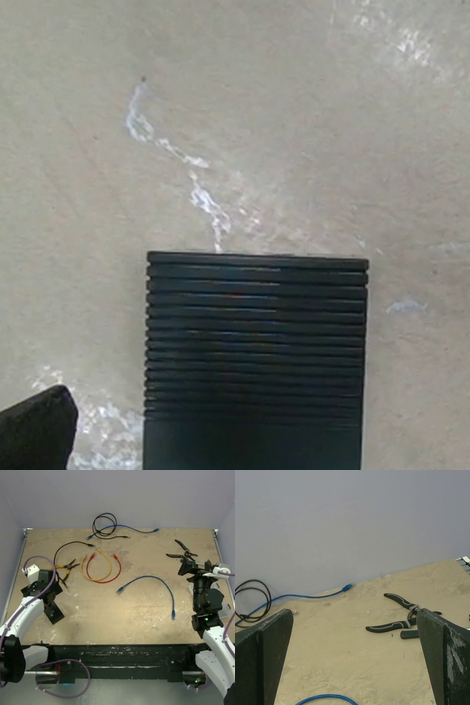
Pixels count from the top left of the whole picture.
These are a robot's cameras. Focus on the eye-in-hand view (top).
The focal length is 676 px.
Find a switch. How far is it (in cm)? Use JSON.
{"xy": [256, 354], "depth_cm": 19.7}
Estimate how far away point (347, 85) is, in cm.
22.1
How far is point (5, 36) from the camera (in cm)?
22.1
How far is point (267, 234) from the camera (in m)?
0.223
